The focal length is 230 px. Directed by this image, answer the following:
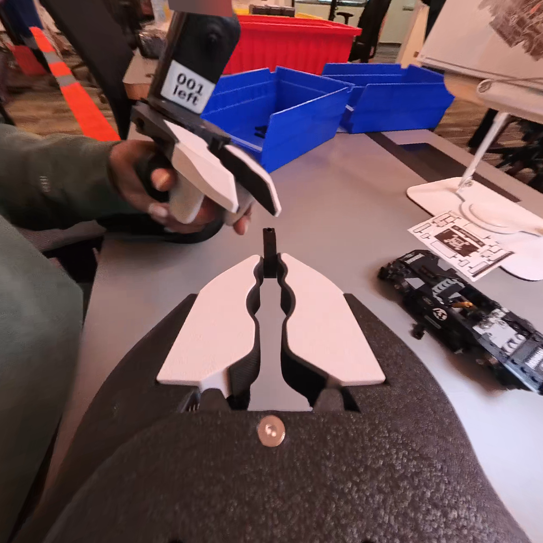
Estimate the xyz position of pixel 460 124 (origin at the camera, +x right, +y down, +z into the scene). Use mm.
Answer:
(2280, -1776, 2743)

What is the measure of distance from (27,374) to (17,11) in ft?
17.02

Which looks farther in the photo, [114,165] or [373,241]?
[373,241]

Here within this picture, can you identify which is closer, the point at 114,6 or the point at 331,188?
the point at 331,188

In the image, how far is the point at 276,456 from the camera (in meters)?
0.05

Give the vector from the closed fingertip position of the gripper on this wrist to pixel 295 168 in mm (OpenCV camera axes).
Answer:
(48, -196, 306)

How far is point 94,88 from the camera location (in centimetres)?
301.0

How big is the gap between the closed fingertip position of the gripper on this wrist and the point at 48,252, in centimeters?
39.7

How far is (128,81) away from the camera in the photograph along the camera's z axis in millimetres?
546

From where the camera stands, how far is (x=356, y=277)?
28.3 centimetres

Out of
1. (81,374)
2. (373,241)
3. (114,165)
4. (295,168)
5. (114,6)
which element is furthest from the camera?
(114,6)

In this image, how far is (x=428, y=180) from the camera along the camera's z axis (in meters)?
0.45

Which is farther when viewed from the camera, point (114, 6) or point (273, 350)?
point (114, 6)

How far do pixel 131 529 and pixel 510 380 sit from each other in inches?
11.10

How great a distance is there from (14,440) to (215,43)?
0.31 meters

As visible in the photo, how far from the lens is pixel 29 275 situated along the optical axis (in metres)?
0.18

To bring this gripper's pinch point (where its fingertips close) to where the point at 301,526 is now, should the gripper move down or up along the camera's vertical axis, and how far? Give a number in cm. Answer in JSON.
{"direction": "down", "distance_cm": 5.0}

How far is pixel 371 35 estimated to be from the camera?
271.5 cm

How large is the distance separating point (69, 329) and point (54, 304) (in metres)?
0.02

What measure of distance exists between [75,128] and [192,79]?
9.863 ft

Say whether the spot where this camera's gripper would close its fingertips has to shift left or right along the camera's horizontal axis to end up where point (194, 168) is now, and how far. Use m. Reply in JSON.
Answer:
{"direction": "left", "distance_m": 0.047}

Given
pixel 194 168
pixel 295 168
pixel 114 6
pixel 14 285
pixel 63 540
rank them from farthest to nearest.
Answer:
pixel 114 6, pixel 295 168, pixel 14 285, pixel 194 168, pixel 63 540

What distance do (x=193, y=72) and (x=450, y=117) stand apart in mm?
3965

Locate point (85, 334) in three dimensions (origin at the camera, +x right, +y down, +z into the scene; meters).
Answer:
(-0.181, 0.061, 0.222)

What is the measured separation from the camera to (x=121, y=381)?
0.06m

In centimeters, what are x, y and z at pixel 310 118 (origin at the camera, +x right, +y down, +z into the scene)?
(7.3, -28.5, 42.5)

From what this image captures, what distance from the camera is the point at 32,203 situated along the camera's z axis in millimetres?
259
